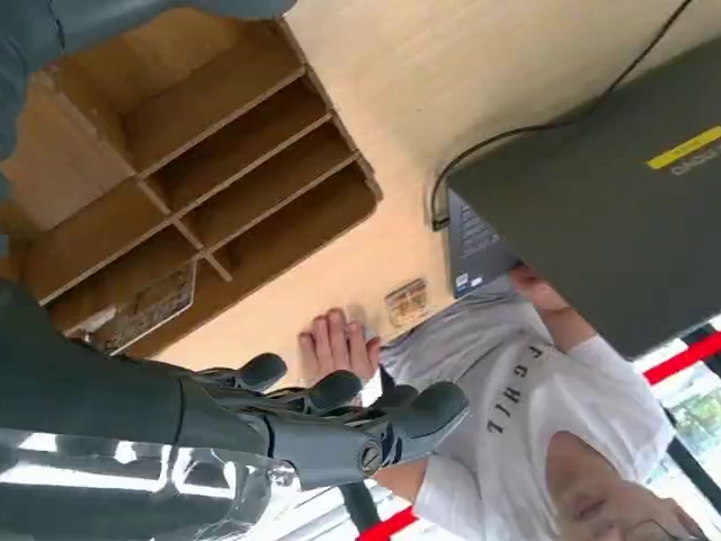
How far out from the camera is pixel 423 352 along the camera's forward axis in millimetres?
1063

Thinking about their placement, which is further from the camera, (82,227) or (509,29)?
(509,29)

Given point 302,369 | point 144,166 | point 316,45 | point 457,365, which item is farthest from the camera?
point 457,365

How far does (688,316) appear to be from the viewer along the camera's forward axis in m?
0.345

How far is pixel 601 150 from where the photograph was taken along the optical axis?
0.482 metres

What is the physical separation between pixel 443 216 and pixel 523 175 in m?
0.103

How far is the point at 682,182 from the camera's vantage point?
429 mm

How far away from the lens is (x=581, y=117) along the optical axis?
1.724 feet

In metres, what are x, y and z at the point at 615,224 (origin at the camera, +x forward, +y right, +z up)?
(0.414, 0.212, 0.038)

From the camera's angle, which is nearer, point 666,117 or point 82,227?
point 82,227

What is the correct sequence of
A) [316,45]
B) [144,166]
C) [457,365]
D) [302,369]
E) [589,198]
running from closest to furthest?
[144,166], [316,45], [589,198], [302,369], [457,365]

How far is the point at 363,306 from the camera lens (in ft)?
2.074

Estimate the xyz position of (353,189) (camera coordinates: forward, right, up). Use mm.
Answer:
(295, -5, 49)

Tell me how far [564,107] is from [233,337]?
17.27 inches

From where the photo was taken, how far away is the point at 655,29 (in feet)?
1.631

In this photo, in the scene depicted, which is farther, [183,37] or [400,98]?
[400,98]

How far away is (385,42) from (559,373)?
76.3 centimetres

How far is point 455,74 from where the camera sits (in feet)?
1.362

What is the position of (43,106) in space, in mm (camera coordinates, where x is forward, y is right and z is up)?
(244, -165, 85)

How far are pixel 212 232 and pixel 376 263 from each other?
319 mm

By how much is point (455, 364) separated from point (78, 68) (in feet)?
2.956

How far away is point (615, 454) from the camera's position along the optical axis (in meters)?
0.862

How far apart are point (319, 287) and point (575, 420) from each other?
59.7cm
